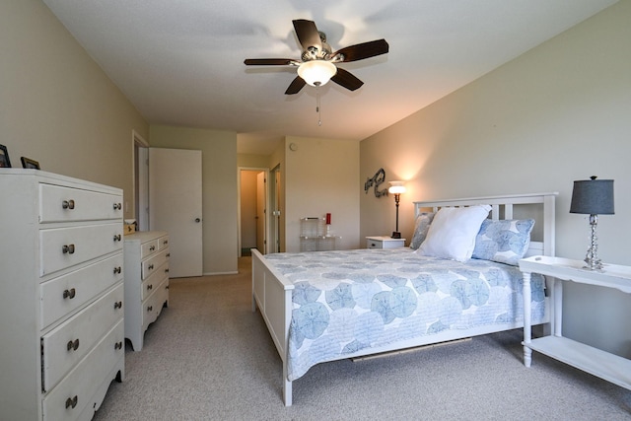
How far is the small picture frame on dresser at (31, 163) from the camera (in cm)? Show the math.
Endpoints: (20, 162), (39, 163)
Real size ≈ 10.1 cm
Size in pixels = √((39 − 20)² + (163 − 162)²) = 19 px
Focal length ≈ 280 px
Distance from the camera = focal length × real size / size in pixels = 280 × 10.1 / 19 = 148.8 cm
